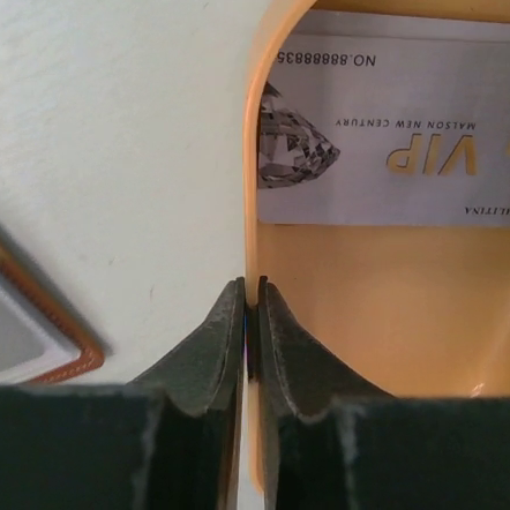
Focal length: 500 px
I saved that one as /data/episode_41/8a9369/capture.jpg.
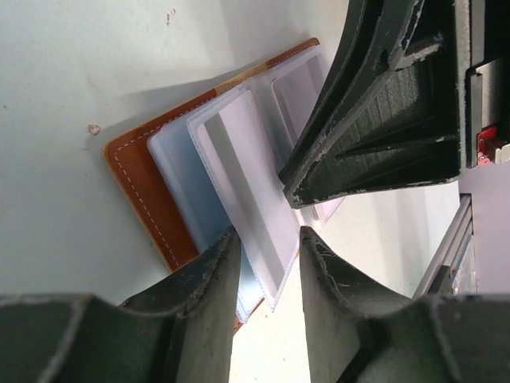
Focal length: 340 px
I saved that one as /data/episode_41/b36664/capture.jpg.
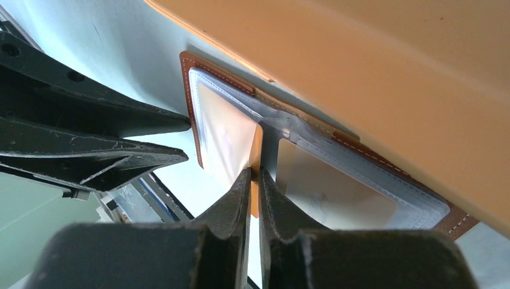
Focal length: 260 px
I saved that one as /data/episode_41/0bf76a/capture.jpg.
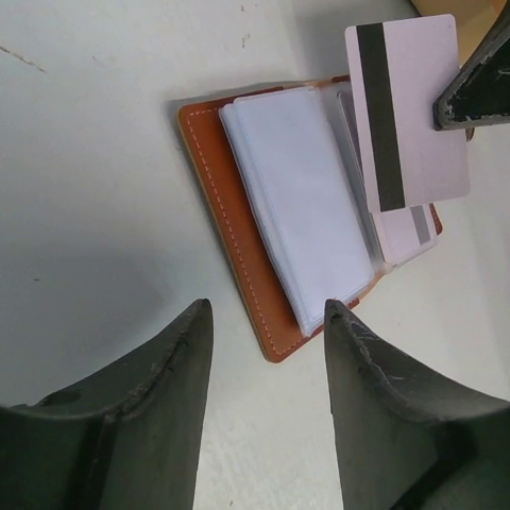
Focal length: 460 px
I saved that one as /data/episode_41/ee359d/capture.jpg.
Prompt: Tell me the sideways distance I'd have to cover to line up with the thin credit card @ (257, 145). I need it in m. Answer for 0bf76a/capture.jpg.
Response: 0.002 right

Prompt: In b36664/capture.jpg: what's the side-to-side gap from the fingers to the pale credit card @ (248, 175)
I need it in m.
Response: 0.009 left

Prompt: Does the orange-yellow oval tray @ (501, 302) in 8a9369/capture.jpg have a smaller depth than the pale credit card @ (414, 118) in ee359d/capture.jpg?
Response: Yes.

